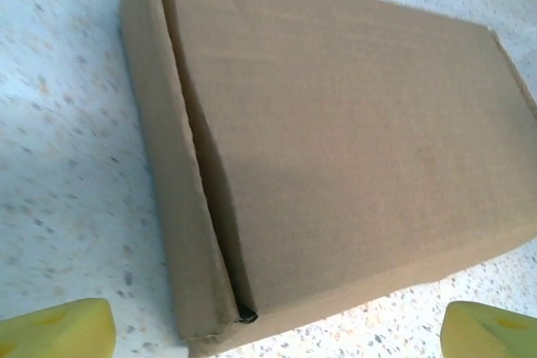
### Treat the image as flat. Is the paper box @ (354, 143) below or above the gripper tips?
above

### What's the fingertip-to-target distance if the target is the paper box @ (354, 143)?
107 millimeters

